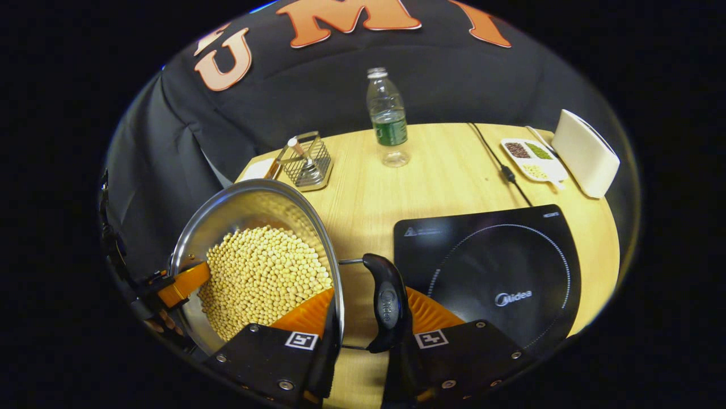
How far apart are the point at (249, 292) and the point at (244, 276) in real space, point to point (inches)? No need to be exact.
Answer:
1 inch
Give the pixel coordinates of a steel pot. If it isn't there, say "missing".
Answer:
(255, 199)
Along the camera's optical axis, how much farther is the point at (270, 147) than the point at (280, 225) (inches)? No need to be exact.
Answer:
14 inches
